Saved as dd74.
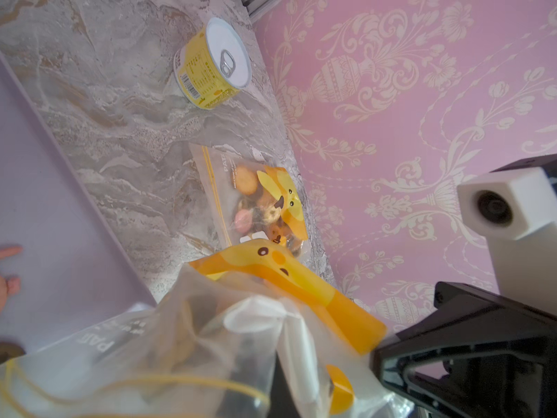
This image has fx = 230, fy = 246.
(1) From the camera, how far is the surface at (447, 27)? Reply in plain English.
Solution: The distance between the lens and the surface at (447, 27) is 40.9 centimeters.
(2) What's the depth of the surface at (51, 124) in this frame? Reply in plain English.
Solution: From where the picture was taken, the surface at (51, 124) is about 16.0 centimeters away.
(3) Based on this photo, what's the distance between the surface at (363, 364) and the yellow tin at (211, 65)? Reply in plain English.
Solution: distance from the surface at (363, 364) to the yellow tin at (211, 65) is roughly 27.8 centimeters
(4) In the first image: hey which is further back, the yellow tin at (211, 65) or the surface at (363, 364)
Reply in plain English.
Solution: When the yellow tin at (211, 65) and the surface at (363, 364) are compared by camera distance, the farther is the yellow tin at (211, 65).
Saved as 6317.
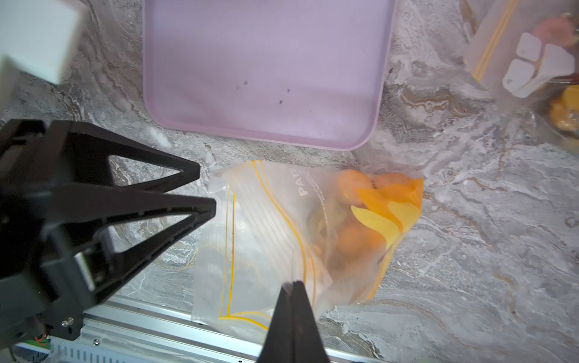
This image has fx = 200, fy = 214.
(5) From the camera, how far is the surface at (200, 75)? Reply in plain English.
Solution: The surface at (200, 75) has a depth from the camera of 24.0 centimeters.
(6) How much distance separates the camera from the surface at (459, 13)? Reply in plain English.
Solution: The camera is separated from the surface at (459, 13) by 21.2 centimeters.
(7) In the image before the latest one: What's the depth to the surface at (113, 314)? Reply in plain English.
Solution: Seen from the camera, the surface at (113, 314) lies at a depth of 17.5 centimeters.
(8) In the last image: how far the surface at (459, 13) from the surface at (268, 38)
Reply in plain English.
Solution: From the surface at (459, 13) to the surface at (268, 38) it is 20.3 centimeters.
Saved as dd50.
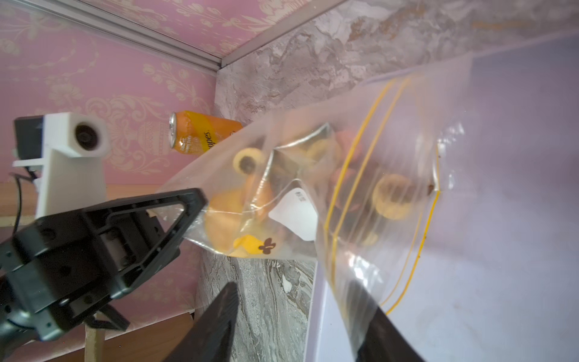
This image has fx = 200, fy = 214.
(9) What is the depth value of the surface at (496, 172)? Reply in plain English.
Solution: In camera coordinates, the surface at (496, 172) has a depth of 11.7 centimeters.
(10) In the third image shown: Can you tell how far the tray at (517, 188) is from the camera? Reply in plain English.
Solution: The estimated depth of the tray at (517, 188) from the camera is 11.1 centimeters.
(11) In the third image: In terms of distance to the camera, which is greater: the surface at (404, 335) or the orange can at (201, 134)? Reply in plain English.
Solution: Of the surface at (404, 335) and the orange can at (201, 134), the one farther from the camera is the orange can at (201, 134).
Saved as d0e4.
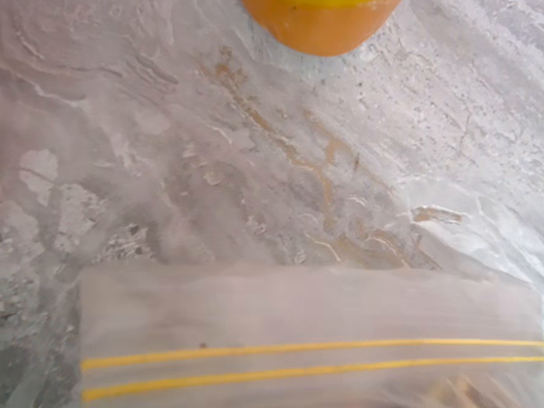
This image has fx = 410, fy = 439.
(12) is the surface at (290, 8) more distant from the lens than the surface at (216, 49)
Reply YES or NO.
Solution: NO
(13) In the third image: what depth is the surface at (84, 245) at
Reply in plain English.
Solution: Measured from the camera, the surface at (84, 245) is 14.4 centimeters away.
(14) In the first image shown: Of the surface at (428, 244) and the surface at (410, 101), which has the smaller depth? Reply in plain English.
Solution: Checking the surface at (428, 244) against the surface at (410, 101), the one with less depth is the surface at (410, 101).
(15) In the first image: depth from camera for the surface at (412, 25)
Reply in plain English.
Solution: Along the camera's viewing axis, the surface at (412, 25) is 42.3 centimeters out.
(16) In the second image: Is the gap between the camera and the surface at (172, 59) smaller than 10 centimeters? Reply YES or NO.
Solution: NO
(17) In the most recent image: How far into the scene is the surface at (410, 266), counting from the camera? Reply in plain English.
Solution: The scene depth at the surface at (410, 266) is 16.1 centimeters.
